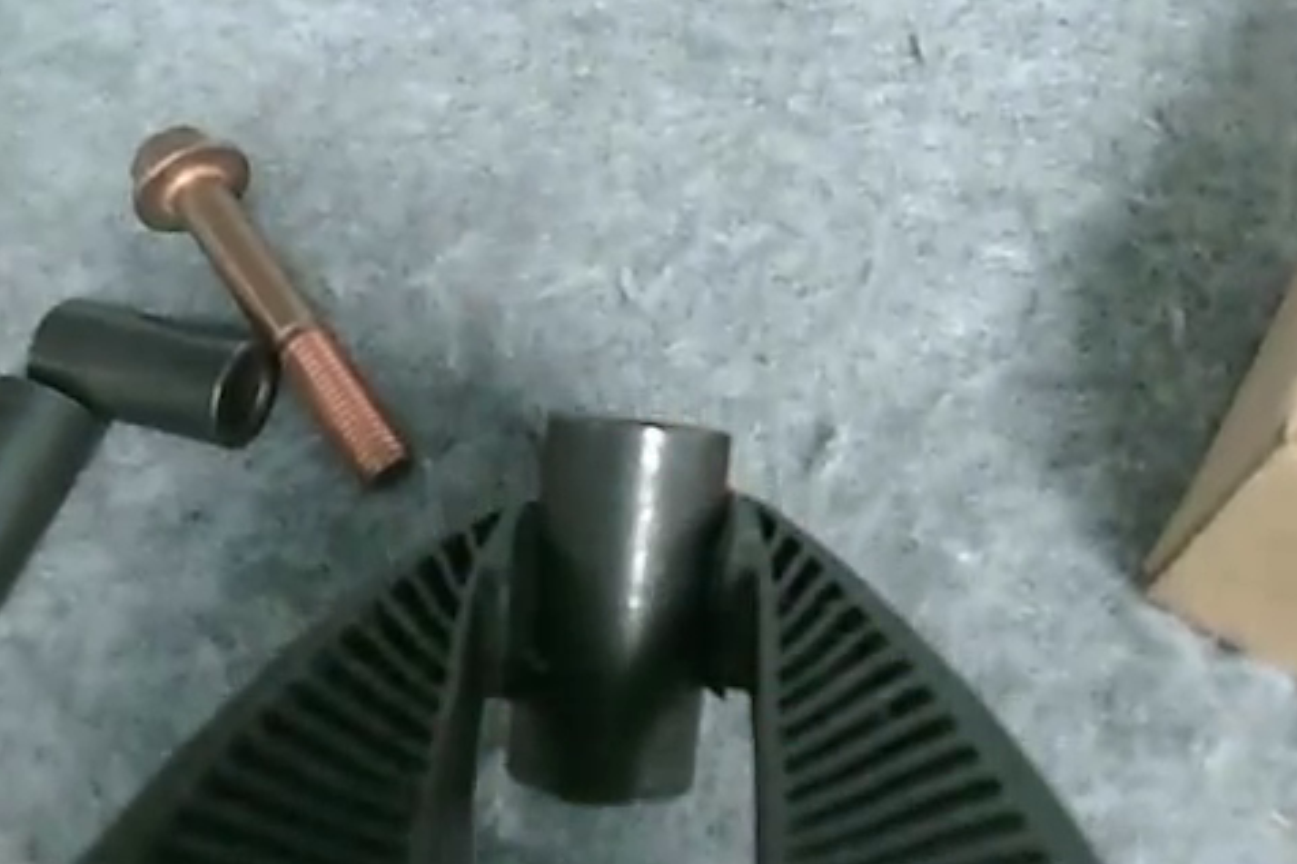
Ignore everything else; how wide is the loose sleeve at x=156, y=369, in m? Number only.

0.017

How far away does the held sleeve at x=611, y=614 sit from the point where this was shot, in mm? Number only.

119

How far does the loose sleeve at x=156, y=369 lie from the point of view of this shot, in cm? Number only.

18.8

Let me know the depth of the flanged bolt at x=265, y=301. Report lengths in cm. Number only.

19.9

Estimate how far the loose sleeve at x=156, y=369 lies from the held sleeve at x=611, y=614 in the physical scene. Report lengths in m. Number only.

0.103

